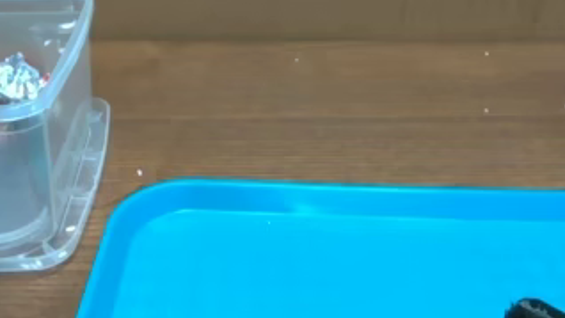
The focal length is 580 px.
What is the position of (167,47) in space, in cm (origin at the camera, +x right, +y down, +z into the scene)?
(-11.8, -11.5, 57.9)

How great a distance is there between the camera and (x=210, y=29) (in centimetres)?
59.9

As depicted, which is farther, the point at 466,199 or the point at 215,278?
the point at 466,199

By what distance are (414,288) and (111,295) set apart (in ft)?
0.54

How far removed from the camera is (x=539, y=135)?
475mm

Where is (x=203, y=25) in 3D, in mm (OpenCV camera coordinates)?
(-84, -140, 595)

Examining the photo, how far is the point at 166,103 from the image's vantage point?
48.2 cm

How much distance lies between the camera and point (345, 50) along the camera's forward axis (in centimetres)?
59.1

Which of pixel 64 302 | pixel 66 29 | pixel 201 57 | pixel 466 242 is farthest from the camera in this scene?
pixel 201 57

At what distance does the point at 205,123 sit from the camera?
461 mm

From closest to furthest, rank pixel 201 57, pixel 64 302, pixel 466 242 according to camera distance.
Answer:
pixel 64 302 < pixel 466 242 < pixel 201 57

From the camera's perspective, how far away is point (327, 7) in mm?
597

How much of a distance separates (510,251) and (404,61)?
0.877 ft

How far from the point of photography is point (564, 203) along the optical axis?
0.38 metres

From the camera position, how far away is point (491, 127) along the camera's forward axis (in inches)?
19.02

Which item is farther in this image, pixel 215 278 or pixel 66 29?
pixel 66 29

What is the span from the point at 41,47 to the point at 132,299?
0.692ft

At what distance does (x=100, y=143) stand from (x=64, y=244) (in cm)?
10.9

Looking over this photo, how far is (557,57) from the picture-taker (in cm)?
60.5

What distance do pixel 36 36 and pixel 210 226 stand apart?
0.636 feet

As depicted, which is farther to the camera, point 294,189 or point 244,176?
point 244,176

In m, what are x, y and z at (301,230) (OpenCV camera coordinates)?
(0.010, 0.043, 0.360)

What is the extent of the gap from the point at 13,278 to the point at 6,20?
0.19 m
